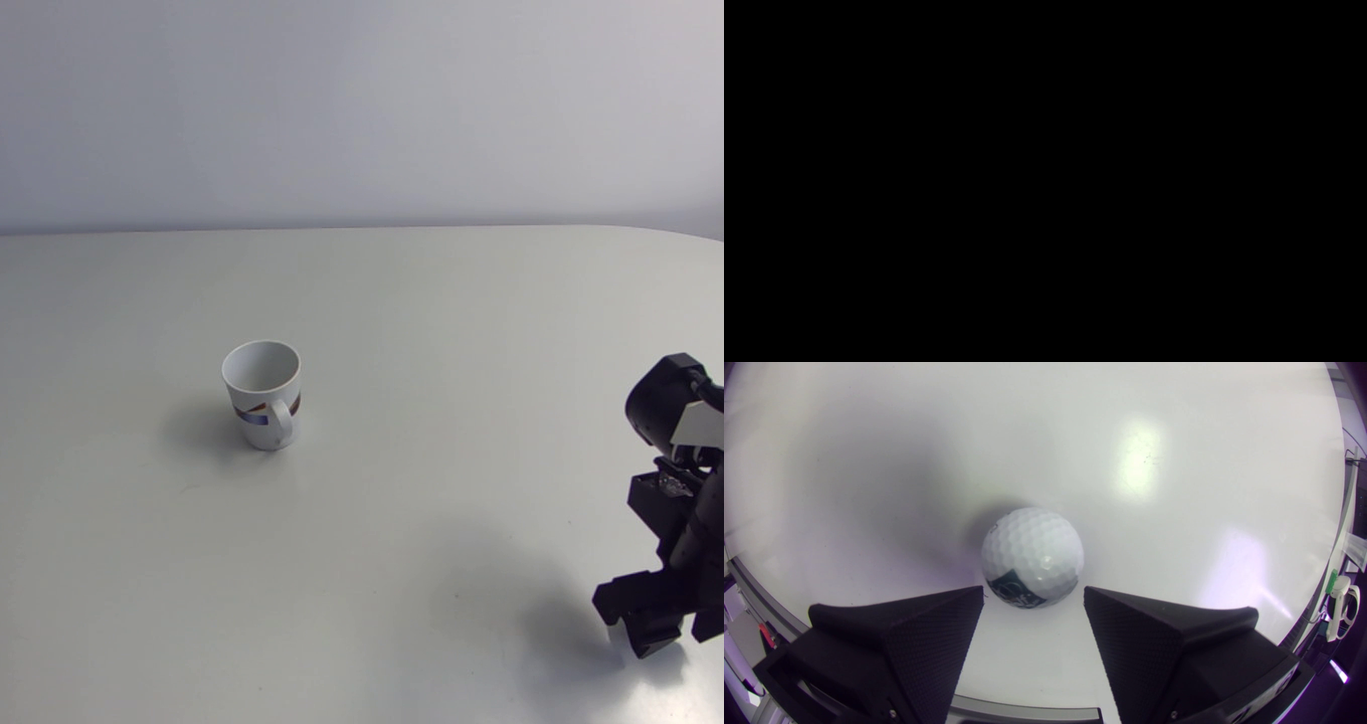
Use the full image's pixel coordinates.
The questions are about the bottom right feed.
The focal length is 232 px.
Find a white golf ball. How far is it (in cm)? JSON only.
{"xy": [1032, 555], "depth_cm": 9.5}
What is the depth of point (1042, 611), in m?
0.13
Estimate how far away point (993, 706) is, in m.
0.17
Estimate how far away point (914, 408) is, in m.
0.09
